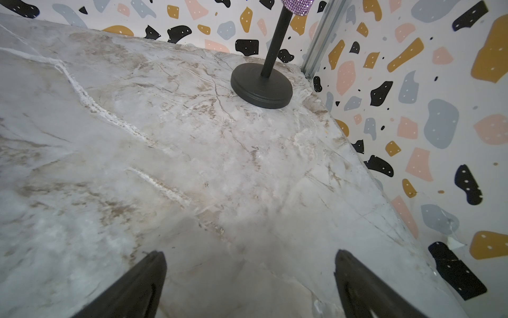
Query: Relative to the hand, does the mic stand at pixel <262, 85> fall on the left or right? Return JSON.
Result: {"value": "right"}
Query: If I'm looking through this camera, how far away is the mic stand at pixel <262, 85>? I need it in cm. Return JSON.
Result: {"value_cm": 29.7}
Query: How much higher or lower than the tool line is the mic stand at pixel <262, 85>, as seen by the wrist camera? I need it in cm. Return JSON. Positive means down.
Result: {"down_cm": -5.5}
